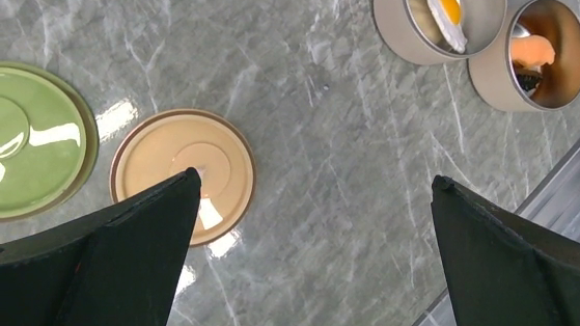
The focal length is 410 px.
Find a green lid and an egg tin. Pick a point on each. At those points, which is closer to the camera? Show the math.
Green lid: pixel (36, 143), depth ≈ 29.0 cm
Egg tin: pixel (389, 7), depth ≈ 37.0 cm
Compare the depths: 29.0 < 37.0
Answer: green lid
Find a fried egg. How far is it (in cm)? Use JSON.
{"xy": [448, 7], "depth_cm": 37.6}
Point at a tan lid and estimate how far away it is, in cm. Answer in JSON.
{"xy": [214, 156], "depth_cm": 33.6}
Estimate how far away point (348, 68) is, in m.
0.394
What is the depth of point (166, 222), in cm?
12.1
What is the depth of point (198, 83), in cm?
34.2
